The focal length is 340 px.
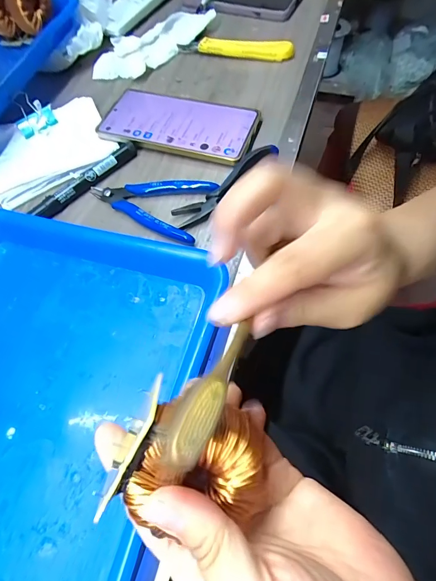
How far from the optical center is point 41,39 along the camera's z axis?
409 millimetres

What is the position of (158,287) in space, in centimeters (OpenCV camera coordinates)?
(-5.0, -0.3, 28.9)

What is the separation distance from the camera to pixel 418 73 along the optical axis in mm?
1136

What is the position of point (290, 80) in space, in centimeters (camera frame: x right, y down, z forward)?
(8.7, -25.0, 40.6)

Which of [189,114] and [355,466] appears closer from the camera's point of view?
[355,466]

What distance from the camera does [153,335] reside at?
0.27 metres

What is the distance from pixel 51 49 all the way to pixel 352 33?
124.2cm

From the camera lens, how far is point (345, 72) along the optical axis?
1.24 meters

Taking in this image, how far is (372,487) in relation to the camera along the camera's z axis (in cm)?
28.3

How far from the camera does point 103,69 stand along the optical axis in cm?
41.9

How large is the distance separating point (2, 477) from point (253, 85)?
0.44 metres

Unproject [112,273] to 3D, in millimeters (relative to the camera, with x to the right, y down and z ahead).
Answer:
(-93, -15, 300)

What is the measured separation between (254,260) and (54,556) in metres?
0.22

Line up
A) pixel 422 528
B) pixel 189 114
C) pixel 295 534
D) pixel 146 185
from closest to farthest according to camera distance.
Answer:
pixel 295 534 < pixel 422 528 < pixel 146 185 < pixel 189 114

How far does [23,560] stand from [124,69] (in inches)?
18.98

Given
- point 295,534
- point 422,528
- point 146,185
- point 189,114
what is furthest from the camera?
point 189,114

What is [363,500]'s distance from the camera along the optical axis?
0.28 metres

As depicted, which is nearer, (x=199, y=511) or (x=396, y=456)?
(x=199, y=511)

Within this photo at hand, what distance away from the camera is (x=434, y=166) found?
55.6cm

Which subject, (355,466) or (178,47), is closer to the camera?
(355,466)

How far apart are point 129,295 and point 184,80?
0.927ft

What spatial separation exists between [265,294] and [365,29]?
4.994 feet

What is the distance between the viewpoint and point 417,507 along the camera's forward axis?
25.4 cm
